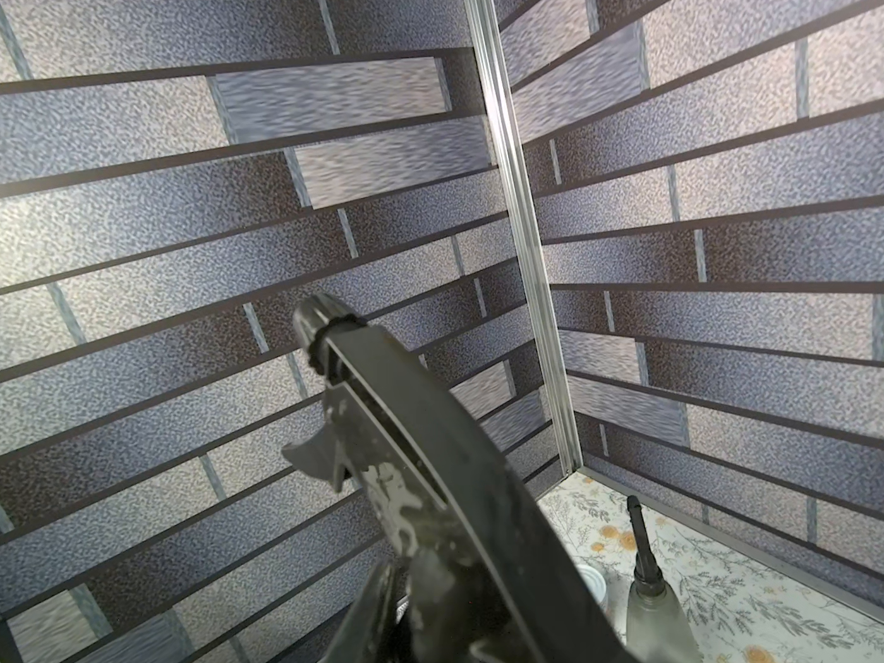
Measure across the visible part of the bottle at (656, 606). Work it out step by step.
Physical size ≈ 5.9 cm
Edges: (626, 619), (676, 599)
Size in pixels = √((676 - 626)² + (619 - 599)²) = 54 px
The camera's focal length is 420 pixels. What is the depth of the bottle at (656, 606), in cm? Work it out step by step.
Depth = focal length × physical size / size in pixels = 420 × 5.9 / 54 = 45.9 cm
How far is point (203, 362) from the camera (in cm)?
58.0
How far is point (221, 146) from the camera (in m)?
0.563
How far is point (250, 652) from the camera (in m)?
0.655
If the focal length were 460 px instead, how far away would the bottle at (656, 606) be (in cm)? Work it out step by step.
Depth = focal length × physical size / size in pixels = 460 × 5.9 / 54 = 50.3 cm
